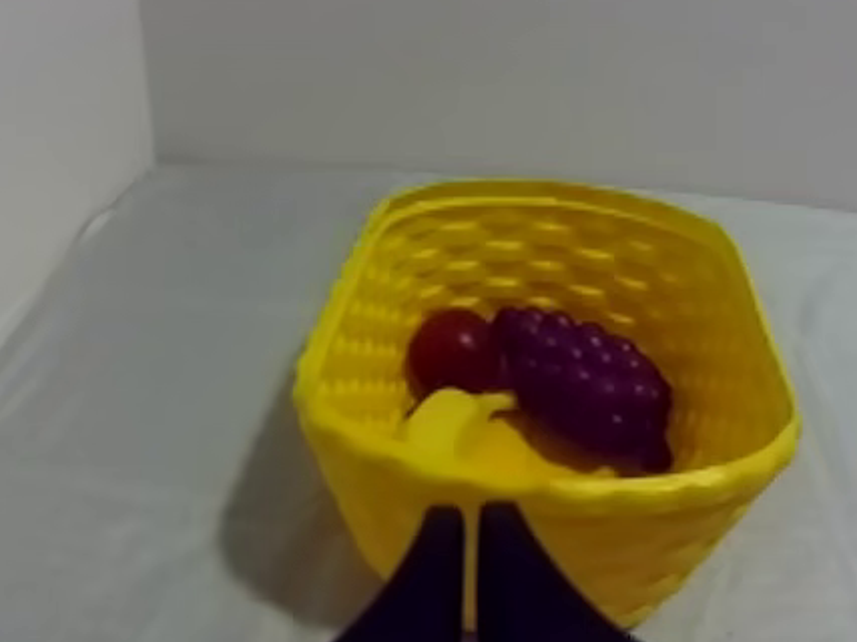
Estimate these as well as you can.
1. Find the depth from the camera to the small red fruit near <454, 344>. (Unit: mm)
about 404 mm
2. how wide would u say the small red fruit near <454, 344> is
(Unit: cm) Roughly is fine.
about 5 cm
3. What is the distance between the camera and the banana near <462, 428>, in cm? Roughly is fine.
about 38 cm
